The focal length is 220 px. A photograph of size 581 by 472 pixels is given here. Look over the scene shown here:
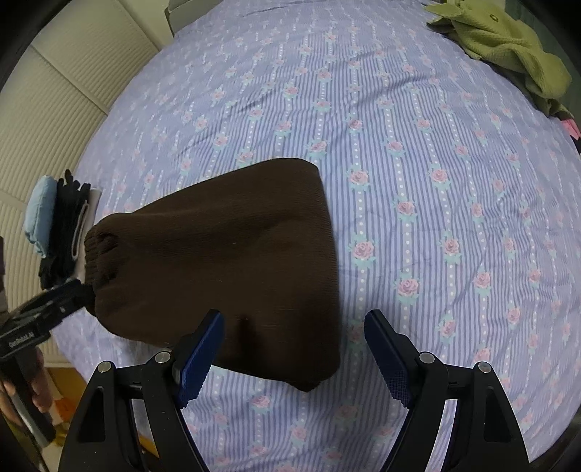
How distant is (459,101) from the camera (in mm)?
230

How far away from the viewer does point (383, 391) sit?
18.3 centimetres

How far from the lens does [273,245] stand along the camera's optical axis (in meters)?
0.175

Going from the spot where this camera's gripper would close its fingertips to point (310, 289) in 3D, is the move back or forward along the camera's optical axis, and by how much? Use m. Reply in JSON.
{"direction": "forward", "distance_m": 0.037}

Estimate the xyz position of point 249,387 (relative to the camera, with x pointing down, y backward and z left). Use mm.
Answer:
(153, -213, 49)

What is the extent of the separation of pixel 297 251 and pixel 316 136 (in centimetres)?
17.8

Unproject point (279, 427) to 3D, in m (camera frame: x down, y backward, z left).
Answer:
(0.203, -0.197, 0.016)

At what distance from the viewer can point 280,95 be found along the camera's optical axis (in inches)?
11.82

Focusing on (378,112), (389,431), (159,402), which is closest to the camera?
(159,402)

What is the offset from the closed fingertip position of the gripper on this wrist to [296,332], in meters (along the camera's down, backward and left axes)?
(0.025, -0.030, -0.001)

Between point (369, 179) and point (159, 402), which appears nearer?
point (159, 402)

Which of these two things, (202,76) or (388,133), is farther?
(202,76)

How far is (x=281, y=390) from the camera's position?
0.680 ft

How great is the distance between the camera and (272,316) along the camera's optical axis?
161 mm

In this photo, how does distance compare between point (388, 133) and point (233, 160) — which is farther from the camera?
point (233, 160)

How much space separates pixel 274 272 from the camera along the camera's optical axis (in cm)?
17.0

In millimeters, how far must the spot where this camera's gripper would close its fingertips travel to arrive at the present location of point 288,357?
51

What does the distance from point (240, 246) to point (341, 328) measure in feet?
0.413

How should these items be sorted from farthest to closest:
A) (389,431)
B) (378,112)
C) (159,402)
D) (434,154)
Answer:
1. (378,112)
2. (434,154)
3. (389,431)
4. (159,402)

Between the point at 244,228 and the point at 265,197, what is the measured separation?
0.030 m

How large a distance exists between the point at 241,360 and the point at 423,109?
1.254 ft

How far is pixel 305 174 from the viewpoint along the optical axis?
18.3 centimetres

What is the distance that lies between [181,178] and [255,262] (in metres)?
0.224

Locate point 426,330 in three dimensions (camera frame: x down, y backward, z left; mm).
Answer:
(82, -189, -135)

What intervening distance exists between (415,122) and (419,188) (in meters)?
0.109

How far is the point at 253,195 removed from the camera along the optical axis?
0.176 m

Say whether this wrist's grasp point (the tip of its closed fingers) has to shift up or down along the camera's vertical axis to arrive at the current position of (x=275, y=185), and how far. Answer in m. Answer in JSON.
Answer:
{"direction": "up", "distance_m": 0.089}
